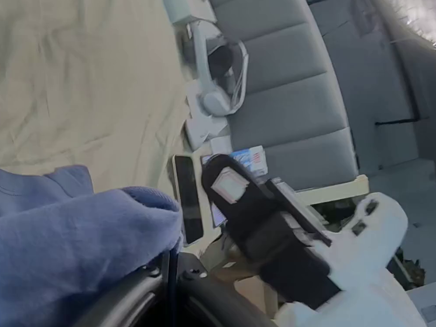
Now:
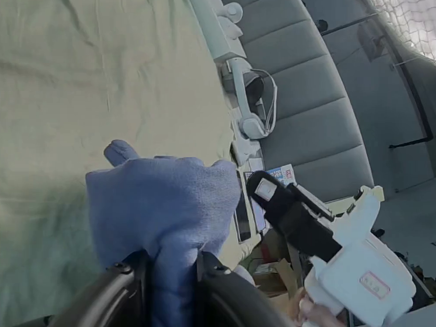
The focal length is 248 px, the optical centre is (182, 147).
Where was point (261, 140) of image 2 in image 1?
[228, 117]
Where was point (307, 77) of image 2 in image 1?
[286, 47]
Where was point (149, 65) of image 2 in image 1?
[58, 33]
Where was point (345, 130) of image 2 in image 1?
[328, 109]
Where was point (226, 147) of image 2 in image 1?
[175, 128]
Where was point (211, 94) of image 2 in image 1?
[159, 66]
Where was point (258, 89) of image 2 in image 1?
[227, 58]
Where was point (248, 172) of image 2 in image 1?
[207, 155]
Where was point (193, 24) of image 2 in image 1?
out of view
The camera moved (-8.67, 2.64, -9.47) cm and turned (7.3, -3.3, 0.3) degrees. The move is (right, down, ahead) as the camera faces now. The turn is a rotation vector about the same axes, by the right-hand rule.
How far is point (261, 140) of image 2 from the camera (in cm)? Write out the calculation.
Match in image 1: (228, 117)
Lens distortion: small
Without the rotation = (228, 117) rotated by (-7.3, 3.3, -0.3) degrees = (242, 148)
Disparity in x = 242 − 261 = -19 px
Pixels from centre = 242 − 182 = 60 px
Depth = (focal length × move right − pixels from centre × move ahead) ÷ disparity = (248 × (-8.67) − 60 × (-9.47)) ÷ (-19) = (-2150.16 − (-568.2)) ÷ (-19) = -1581.96 ÷ (-19) = 83.3 cm
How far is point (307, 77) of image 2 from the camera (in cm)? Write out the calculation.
Match in image 1: (286, 47)
Lens distortion: too large to triangulate
Estimated depth ≈ 74.8 cm
